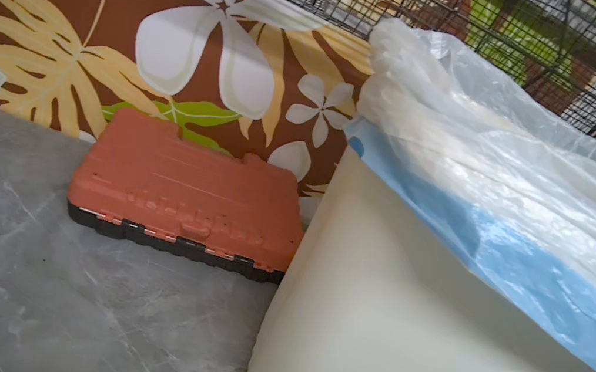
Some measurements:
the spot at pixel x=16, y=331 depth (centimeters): 31
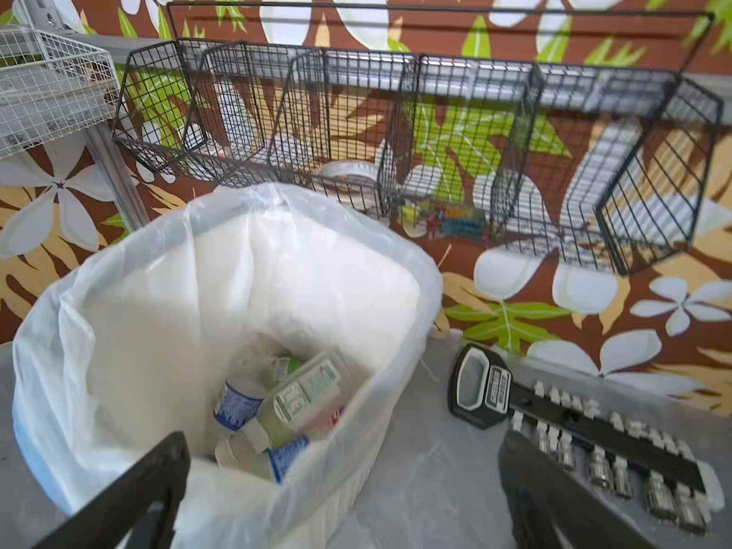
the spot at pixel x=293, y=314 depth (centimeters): 40
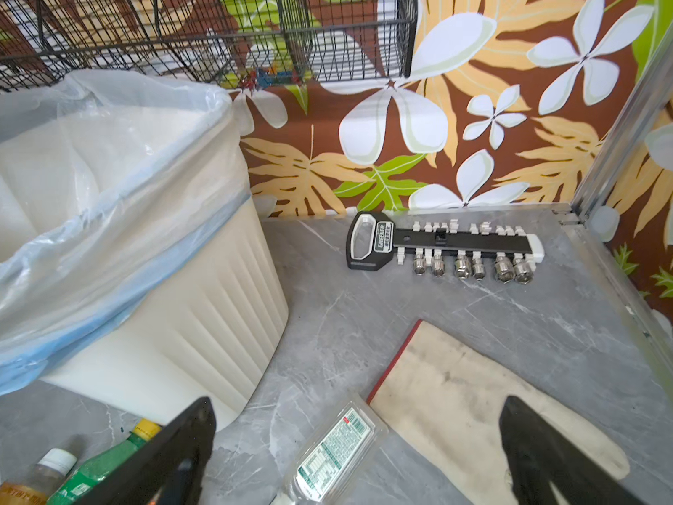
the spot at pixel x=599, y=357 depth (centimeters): 34
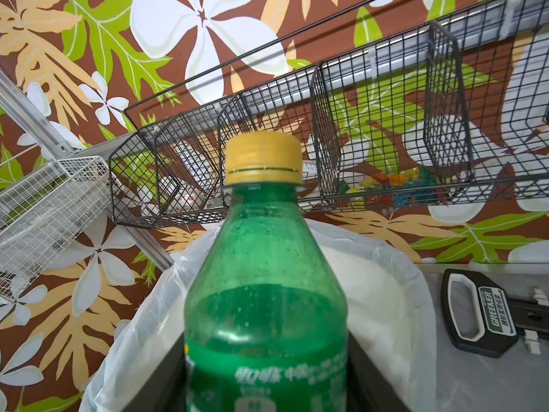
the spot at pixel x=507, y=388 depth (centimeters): 33
